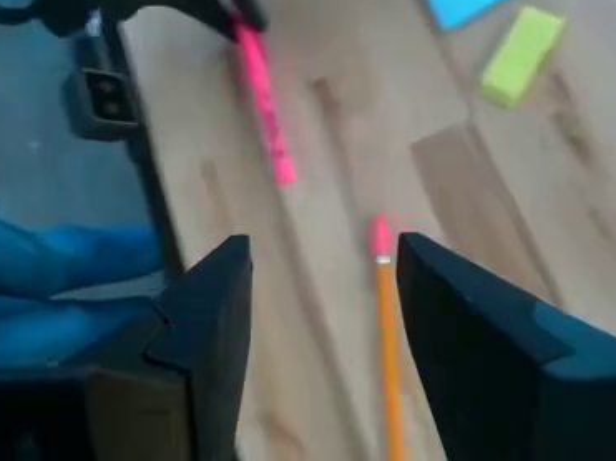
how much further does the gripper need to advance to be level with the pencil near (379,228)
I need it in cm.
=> Estimated 18.6 cm.
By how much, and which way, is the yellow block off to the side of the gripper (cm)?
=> 11.9 cm to the right to line up with the yellow block.
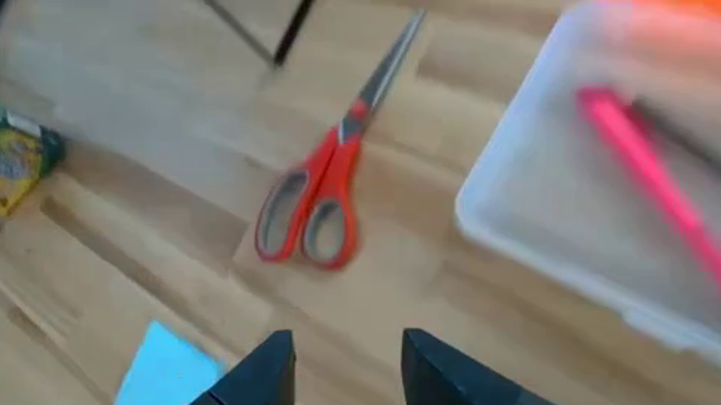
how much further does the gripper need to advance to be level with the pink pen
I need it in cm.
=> Estimated 18.0 cm.
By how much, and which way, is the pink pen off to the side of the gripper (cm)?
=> 14.8 cm to the right to line up with the pink pen.
